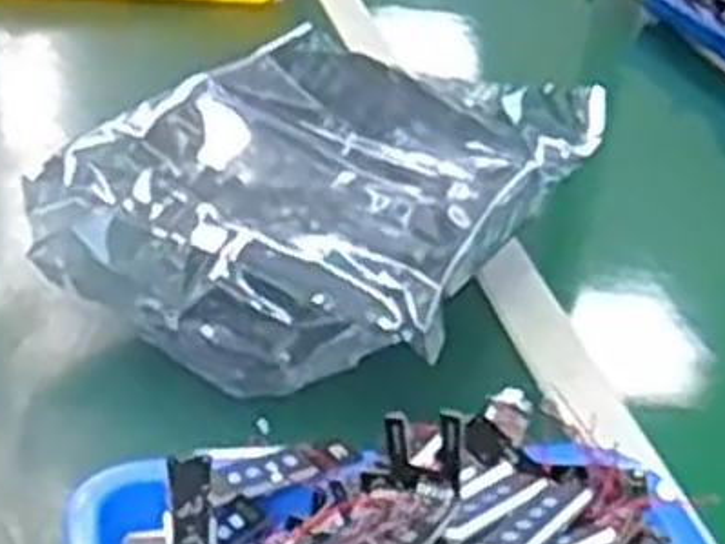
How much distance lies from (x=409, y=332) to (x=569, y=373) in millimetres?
154

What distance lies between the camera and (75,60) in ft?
4.298

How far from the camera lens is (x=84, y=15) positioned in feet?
4.253

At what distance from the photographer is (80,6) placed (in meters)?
1.295

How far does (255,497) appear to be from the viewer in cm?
58.9

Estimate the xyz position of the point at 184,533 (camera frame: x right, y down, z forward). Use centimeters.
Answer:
(-6.8, 10.0, 54.3)

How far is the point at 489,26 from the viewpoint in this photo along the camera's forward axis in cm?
187.4

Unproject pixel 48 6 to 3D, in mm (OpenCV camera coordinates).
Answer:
(-281, -237, 1278)

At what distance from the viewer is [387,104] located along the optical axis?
0.965 metres

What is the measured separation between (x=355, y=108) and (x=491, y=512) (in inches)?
20.80

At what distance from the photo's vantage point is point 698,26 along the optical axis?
133.6 cm

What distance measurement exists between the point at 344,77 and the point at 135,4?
40.7cm

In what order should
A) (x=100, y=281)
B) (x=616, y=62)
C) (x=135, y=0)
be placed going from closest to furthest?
(x=100, y=281)
(x=135, y=0)
(x=616, y=62)

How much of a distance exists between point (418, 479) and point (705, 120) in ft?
3.376

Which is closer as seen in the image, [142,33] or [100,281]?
[100,281]

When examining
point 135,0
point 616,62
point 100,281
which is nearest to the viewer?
point 100,281

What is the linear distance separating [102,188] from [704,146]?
33.45 inches

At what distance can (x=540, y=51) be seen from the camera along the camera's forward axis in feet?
5.628

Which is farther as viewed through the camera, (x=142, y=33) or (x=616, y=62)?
(x=616, y=62)

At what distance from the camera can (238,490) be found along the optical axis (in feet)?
1.935

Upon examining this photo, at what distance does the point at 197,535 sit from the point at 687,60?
1.011 meters

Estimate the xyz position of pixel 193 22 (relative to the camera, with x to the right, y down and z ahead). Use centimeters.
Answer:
(-15.5, -22.8, 131.5)
